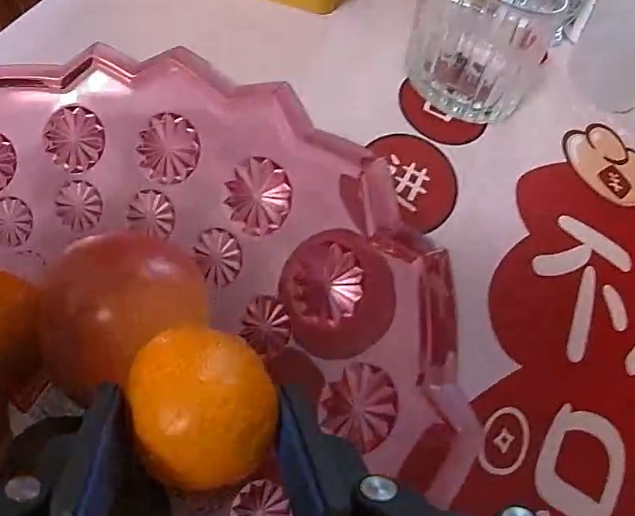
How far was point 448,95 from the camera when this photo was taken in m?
0.26

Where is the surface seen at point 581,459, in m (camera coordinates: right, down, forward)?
(0.130, 0.089, 0.189)

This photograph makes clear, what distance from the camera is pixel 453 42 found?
23.4cm

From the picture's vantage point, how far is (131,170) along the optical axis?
0.612 feet

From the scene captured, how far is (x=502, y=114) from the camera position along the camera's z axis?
27.0cm

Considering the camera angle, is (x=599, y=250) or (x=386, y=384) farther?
(x=599, y=250)

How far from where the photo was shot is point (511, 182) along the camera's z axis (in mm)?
250

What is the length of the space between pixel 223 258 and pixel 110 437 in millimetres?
102

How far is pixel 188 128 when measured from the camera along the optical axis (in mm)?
179

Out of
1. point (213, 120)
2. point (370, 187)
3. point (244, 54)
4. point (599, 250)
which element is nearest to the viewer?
point (370, 187)

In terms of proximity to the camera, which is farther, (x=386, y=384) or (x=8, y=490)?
(x=386, y=384)

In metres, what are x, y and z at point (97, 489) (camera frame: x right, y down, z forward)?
(-0.038, 0.043, 0.074)

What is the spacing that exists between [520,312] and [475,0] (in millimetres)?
148

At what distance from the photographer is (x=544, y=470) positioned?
18.5 cm

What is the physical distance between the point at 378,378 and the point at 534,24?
18.5cm

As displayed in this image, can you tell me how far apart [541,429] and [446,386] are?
103mm

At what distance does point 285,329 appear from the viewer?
0.17m
